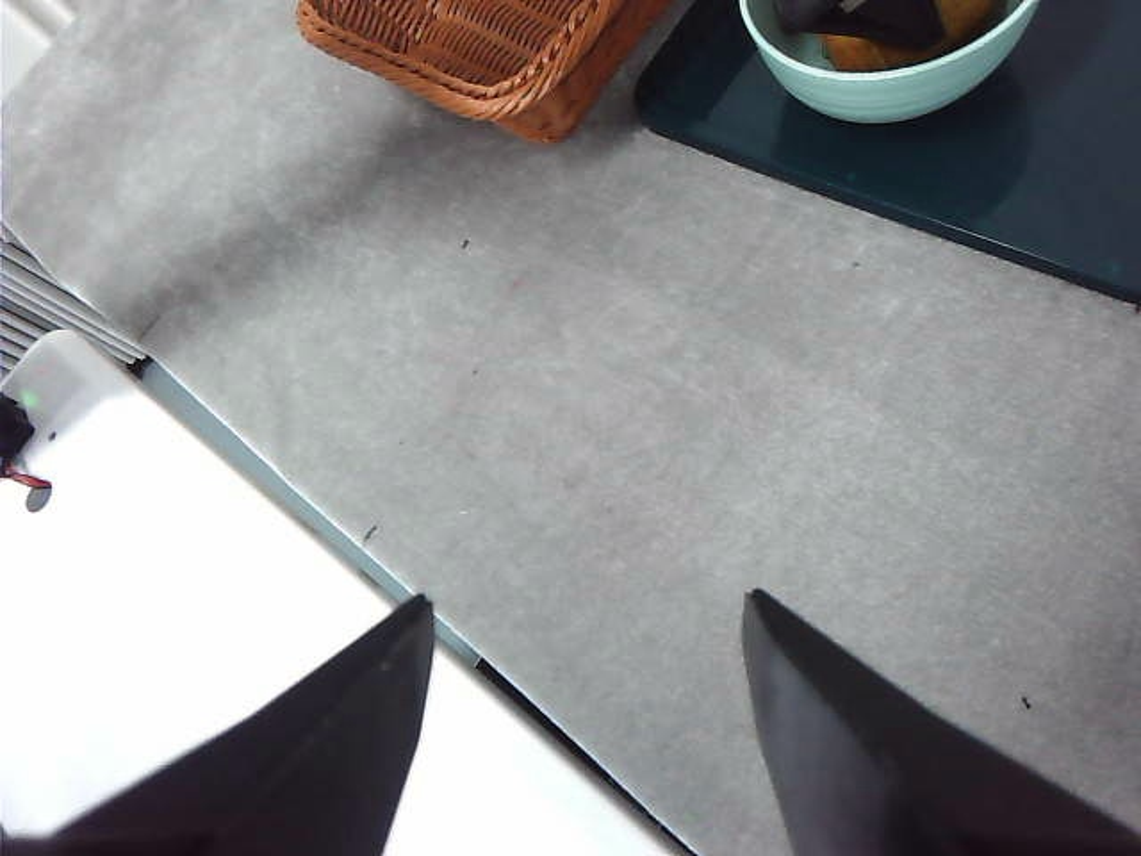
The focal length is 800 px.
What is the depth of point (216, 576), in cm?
40.2
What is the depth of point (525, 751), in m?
0.318
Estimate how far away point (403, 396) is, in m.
0.402
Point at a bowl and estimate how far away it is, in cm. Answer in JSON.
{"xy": [874, 81], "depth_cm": 29.9}
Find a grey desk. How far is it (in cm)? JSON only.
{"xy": [714, 395], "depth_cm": 34.3}
